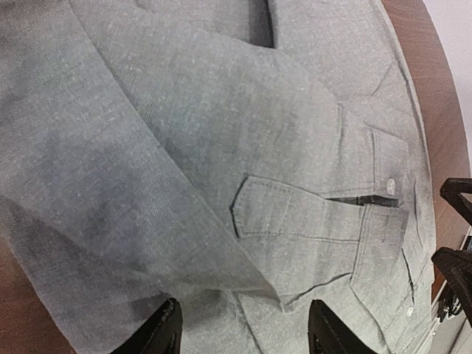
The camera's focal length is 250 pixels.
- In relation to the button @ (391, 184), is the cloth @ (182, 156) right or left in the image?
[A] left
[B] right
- [A]
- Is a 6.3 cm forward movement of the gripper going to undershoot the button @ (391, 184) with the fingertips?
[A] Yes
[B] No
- [A]
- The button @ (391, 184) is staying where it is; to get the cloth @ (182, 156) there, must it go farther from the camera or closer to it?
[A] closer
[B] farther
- [B]
